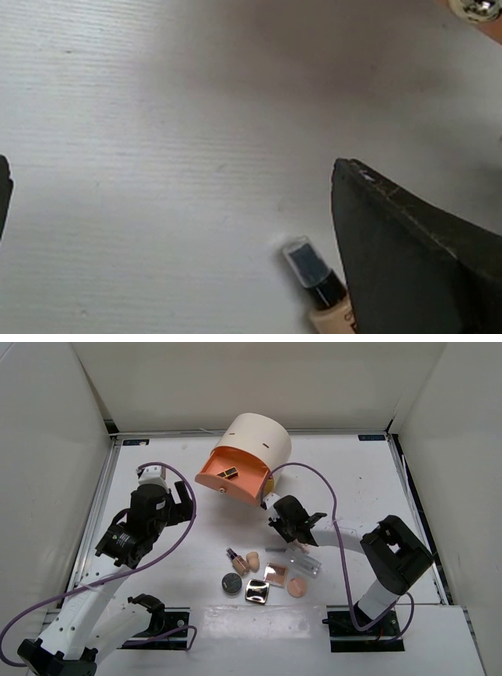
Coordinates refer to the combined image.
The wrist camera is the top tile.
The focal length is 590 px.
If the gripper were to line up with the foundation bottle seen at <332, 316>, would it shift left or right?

right

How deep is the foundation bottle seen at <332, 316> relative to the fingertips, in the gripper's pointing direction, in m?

roughly 0.045m

